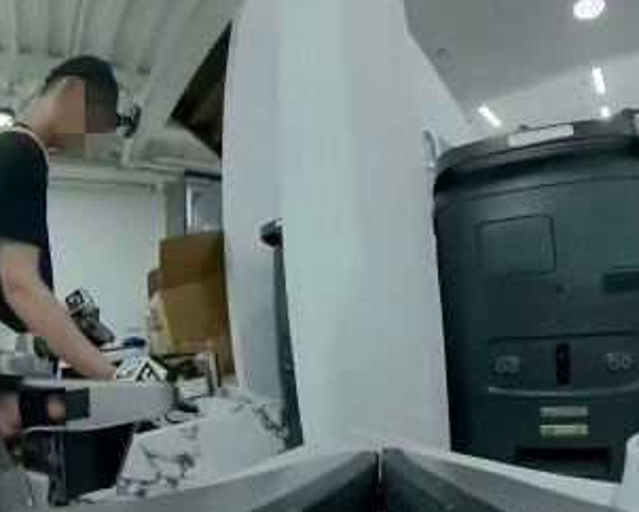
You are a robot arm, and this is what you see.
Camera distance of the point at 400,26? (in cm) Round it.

72 cm, roughly.

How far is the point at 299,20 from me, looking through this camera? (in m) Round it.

Approximately 0.68 m.

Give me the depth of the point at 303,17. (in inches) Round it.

About 26 in.

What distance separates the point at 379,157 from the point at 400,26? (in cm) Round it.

~43 cm

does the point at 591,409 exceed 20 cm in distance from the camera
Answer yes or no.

Yes

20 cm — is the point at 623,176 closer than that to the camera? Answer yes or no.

No

